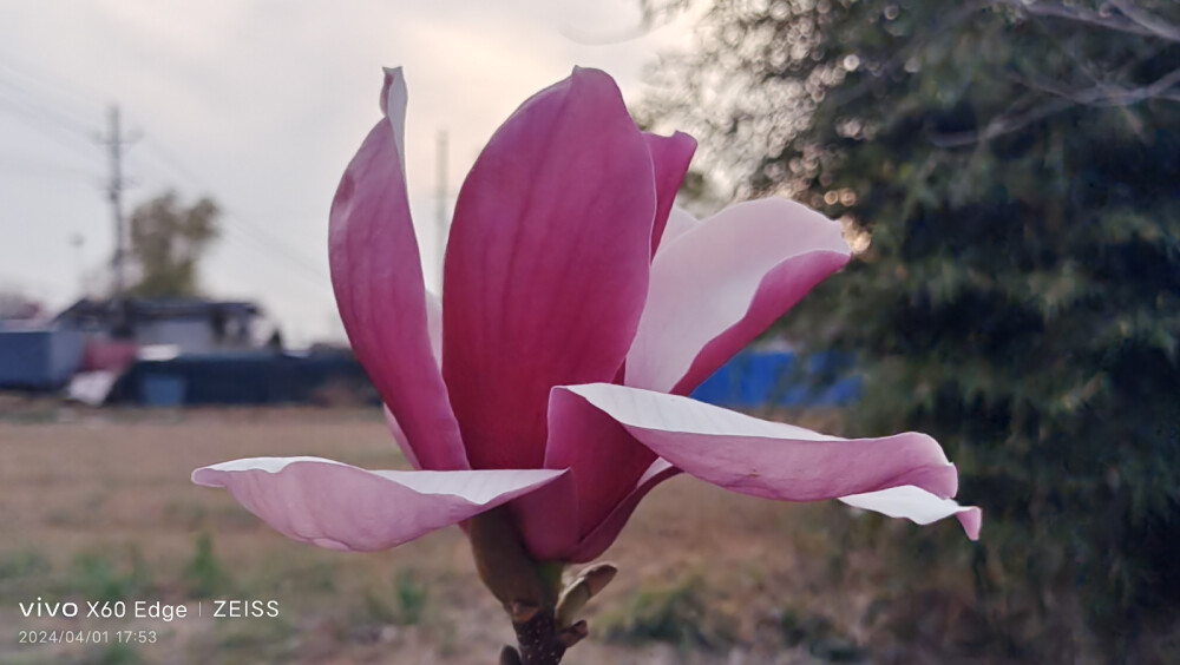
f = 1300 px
In this image, the depth of the pink petal seen at (771,450) is roughly 22 cm.
The distance between the lens and the magenta petal seen at (388,289) is 25 cm.
The segment joining the magenta petal seen at (388,289) and the pink petal seen at (771,450) has a length of 8 cm.
The spot at pixel (381,529) has a depth from the camera of 23 cm.
The depth of the magnolia blossom seen at (570,346) is 26 cm.
distance from the magnolia blossom seen at (570,346) to the spot at pixel (381,529) is roughly 6 cm
